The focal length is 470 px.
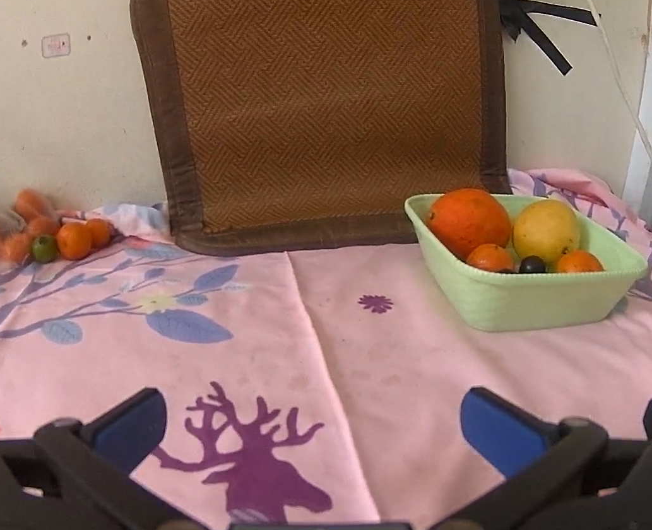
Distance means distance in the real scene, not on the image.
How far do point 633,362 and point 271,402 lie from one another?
24.9 cm

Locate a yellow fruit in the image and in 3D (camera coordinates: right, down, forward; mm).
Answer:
(546, 231), at (183, -29, 360)

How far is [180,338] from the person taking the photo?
30.5 cm

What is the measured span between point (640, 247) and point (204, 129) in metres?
0.479

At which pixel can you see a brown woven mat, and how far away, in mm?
[322, 96], 461 mm

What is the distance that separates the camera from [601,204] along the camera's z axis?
0.540m

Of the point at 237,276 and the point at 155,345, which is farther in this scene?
the point at 237,276

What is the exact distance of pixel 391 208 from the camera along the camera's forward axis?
1.625ft

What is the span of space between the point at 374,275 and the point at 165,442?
0.225m

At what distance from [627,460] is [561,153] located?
0.580 meters

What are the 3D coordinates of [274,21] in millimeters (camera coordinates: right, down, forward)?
(-50, -242, 420)

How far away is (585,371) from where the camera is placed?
272 mm

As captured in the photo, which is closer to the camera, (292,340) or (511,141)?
(292,340)

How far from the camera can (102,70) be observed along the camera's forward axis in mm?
419

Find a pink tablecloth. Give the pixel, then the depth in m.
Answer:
[372,354], 0.293 m

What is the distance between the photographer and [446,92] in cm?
47.4

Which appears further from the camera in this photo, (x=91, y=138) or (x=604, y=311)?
(x=91, y=138)

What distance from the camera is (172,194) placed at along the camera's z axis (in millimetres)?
487

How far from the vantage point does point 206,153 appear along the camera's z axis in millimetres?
475

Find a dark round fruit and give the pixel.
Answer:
[534, 264]

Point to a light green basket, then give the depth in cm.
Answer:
[536,301], 29.4 cm

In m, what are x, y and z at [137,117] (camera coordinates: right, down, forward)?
(-0.198, -0.157, 0.451)
